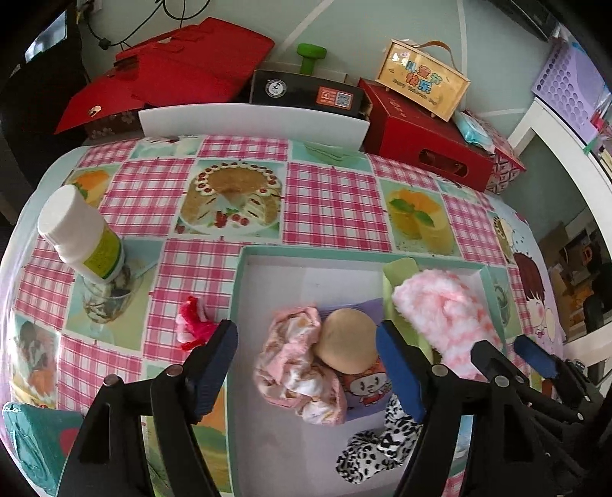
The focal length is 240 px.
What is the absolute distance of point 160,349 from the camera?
0.166 metres

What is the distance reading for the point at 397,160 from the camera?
1.340ft

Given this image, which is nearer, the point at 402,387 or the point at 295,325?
the point at 402,387

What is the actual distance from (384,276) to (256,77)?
32.8 cm

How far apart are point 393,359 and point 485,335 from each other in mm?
110

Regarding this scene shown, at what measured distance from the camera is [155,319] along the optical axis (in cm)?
17.8

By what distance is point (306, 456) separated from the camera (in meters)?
0.144

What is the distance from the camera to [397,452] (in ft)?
0.356

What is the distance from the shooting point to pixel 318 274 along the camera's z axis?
0.222 m

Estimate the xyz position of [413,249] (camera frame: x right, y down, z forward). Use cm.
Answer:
(13.0, -1.6, 26.2)

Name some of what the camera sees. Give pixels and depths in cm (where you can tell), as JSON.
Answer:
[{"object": "pink-and-white fluffy towel", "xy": [444, 317], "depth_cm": 17.1}, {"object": "small red-and-pink soft toy", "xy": [191, 325], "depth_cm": 16.1}, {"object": "shallow white tray", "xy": [306, 275], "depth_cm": 21.9}, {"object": "pink patterned cloth", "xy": [291, 367], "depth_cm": 14.9}, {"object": "white bottle", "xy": [82, 237]}, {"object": "white shelf", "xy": [565, 161]}]

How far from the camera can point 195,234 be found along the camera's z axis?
0.222 metres

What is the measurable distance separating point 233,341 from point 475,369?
0.165m

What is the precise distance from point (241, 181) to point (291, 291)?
14.6 cm

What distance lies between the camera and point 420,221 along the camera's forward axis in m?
0.286

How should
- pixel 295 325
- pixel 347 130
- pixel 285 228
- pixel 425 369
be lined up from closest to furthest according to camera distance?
pixel 425 369
pixel 295 325
pixel 285 228
pixel 347 130

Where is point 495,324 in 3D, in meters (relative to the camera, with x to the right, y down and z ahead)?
(0.232, 0.075, 0.210)

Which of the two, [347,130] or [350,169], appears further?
[347,130]
